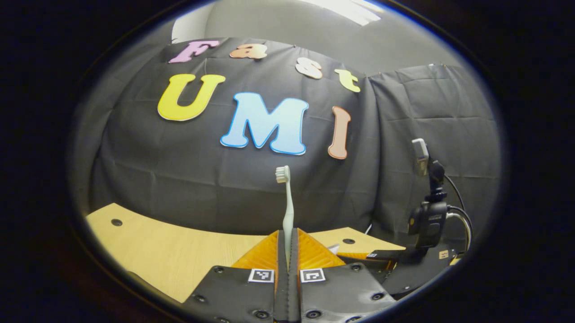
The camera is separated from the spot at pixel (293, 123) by 734 millimetres.
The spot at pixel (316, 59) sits 802 millimetres from the camera.
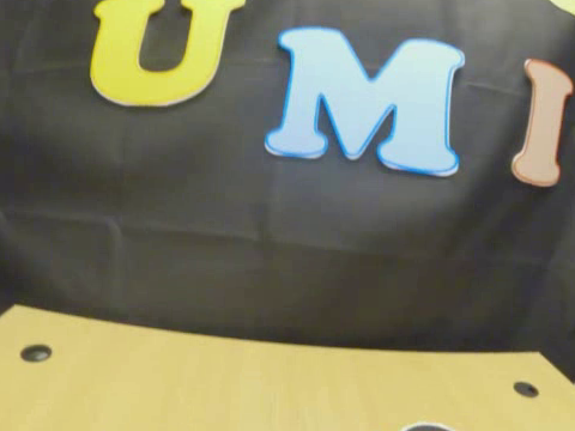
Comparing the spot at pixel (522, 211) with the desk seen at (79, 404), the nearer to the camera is the desk seen at (79, 404).
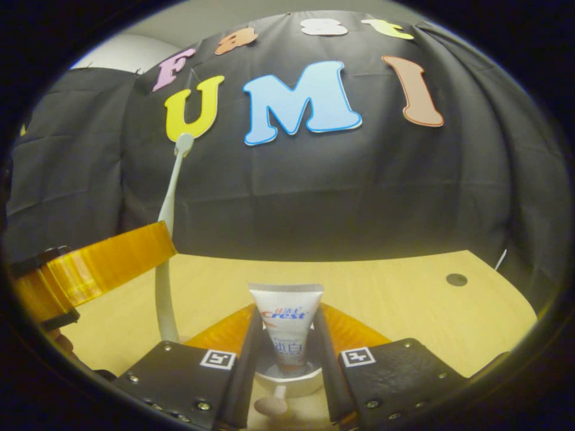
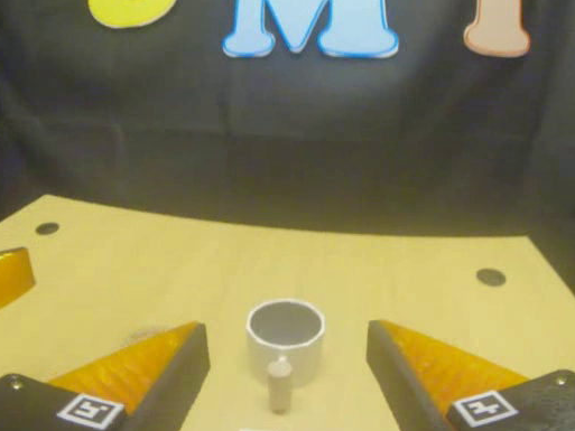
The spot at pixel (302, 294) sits 521 millimetres from the camera.
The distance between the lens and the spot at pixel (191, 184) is 688 millimetres.
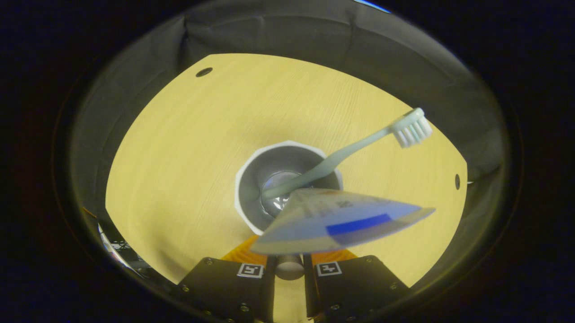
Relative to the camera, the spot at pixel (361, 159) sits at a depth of 218 millimetres.
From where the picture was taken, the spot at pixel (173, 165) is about 201 millimetres away.
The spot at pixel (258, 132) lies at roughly 228 millimetres from the camera.
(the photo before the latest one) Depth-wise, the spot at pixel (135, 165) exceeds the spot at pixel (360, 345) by 273 millimetres.
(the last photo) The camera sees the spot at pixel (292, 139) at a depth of 227 millimetres.
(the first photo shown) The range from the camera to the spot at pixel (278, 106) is 706 millimetres.
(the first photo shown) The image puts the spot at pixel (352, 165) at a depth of 875 millimetres.
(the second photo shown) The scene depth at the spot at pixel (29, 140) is 761 millimetres.
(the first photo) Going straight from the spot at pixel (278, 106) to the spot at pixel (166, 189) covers 737 millimetres.
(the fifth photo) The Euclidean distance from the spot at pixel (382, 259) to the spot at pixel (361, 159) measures 213 millimetres.
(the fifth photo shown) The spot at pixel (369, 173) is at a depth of 211 millimetres.
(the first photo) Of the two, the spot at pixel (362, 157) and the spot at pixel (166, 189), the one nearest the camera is the spot at pixel (166, 189).
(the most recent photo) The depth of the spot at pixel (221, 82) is 266 millimetres.
